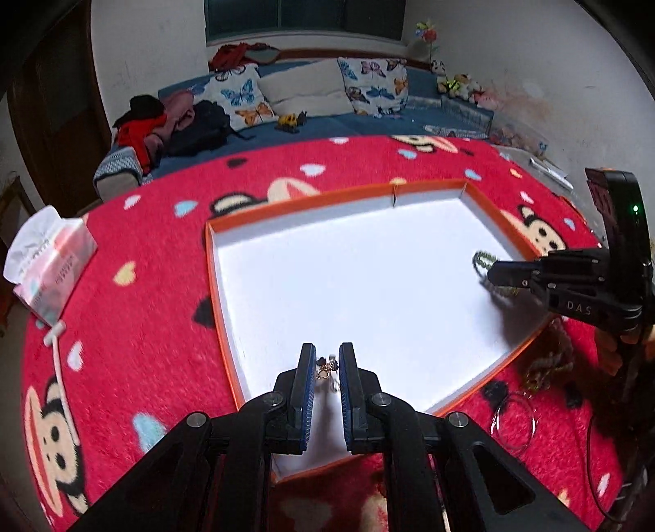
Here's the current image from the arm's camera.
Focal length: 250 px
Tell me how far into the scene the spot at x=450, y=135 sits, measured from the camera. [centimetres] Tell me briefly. The camera depth at the spot at x=450, y=135 is 123.7 cm.
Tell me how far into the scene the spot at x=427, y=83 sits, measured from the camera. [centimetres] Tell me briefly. The camera depth at the spot at x=427, y=83 is 153.7 cm.
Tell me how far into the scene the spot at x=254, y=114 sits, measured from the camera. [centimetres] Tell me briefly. The camera depth at the spot at x=254, y=114 is 117.1 cm.
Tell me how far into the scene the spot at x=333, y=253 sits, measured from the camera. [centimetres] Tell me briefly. The camera depth at the spot at x=333, y=253 is 21.1 cm.
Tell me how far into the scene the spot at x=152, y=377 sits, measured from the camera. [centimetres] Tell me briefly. The camera depth at the spot at x=152, y=377 is 14.3 cm.
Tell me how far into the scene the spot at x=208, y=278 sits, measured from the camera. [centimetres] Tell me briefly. The camera depth at the spot at x=208, y=278 is 19.4 cm.
